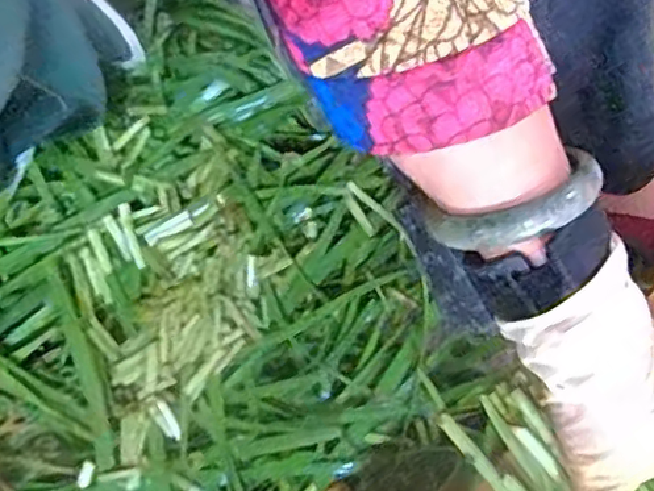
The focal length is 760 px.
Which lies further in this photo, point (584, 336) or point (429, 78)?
point (584, 336)

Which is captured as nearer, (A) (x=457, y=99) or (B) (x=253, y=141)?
(A) (x=457, y=99)

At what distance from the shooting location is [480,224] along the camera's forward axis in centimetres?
27.5

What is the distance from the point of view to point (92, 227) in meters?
0.515

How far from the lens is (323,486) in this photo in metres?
0.488

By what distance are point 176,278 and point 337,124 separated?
25.5 centimetres

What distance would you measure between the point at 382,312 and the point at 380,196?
8.2 centimetres

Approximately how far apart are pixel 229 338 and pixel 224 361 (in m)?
0.014

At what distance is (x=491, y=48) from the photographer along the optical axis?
244 millimetres

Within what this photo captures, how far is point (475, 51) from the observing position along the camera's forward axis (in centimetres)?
24.2

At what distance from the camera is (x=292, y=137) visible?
0.578m

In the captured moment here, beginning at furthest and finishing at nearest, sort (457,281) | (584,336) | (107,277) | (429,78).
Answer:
(107,277) > (457,281) > (584,336) > (429,78)

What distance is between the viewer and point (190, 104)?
0.551m

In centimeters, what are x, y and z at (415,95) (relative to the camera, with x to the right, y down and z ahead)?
(2.9, -5.0, 24.8)

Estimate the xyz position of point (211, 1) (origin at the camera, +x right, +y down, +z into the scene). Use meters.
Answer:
(-0.080, -0.174, 0.552)

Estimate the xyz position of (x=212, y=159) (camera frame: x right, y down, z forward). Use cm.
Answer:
(-7.4, -5.8, 52.8)

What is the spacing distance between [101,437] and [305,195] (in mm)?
191

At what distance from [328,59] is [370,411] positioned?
29.5 cm

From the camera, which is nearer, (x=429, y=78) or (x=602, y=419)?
(x=429, y=78)

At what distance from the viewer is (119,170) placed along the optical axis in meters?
0.522

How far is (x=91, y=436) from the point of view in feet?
1.615

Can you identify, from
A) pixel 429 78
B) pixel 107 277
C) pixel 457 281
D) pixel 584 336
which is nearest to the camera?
pixel 429 78
